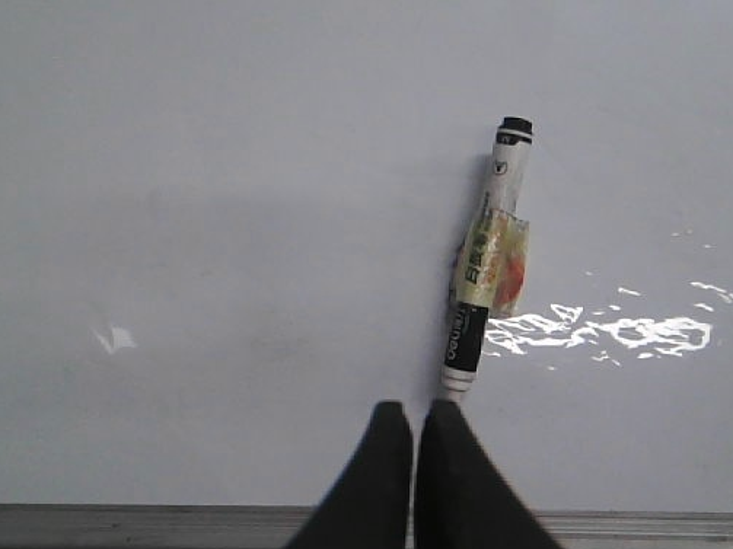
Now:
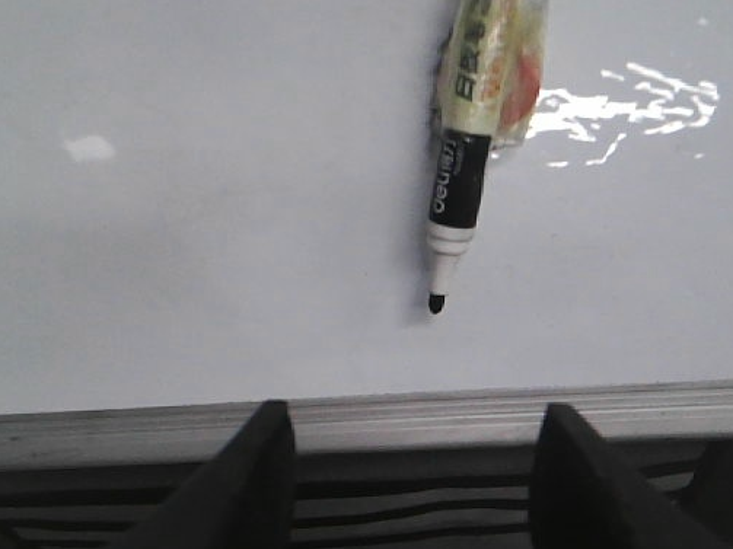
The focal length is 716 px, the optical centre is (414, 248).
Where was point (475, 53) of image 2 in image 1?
[480, 253]
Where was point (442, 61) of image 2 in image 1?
[458, 259]
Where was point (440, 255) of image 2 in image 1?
[450, 390]
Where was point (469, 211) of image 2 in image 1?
[472, 359]
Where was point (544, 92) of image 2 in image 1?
[526, 284]
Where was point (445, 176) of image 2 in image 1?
[456, 334]
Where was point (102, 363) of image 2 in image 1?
[192, 464]
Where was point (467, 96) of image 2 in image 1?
[473, 281]
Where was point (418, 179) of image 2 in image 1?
[437, 339]
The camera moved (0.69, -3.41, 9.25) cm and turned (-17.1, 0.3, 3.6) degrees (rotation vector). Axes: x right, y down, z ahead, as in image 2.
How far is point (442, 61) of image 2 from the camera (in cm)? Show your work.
Match in image 1: (458, 259)
Lens distortion: small
With the camera's turn undone = (458, 259) rotated by (17.1, -0.3, -3.6) degrees = (450, 37)
Disparity in y = 37 - 61 = -24 px
Pixels from centre = 37 - 248 = -211 px
Depth = (focal length * move down - pixels from centre * move ahead) / disparity = (716 * (-3.41) - (-211) * 9.25) / (-24) = (-2441.56 - (-1951.75)) / (-24) = -489.81 / (-24) = 20.4 cm
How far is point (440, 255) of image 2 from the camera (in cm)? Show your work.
Match in image 1: (450, 390)
Lens distortion: small
With the camera's turn undone = (450, 390) rotated by (17.1, -0.3, -3.6) degrees = (448, 172)
Disparity in y = 172 - 255 = -83 px
Pixels from centre = 172 - 248 = -76 px
Depth = (focal length * move down - pixels from centre * move ahead) / disparity = (716 * (-3.41) - (-76) * 9.25) / (-83) = (-2441.56 - (-703)) / (-83) = -1738.56 / (-83) = 20.9 cm
